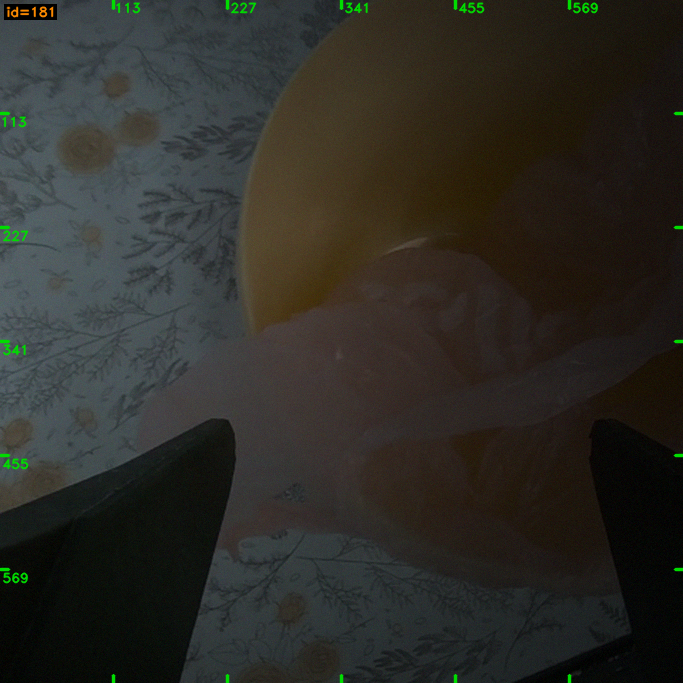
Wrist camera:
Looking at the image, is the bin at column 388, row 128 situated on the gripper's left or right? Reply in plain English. To bring the tool in line with the bin at column 388, row 128, nudge it left.
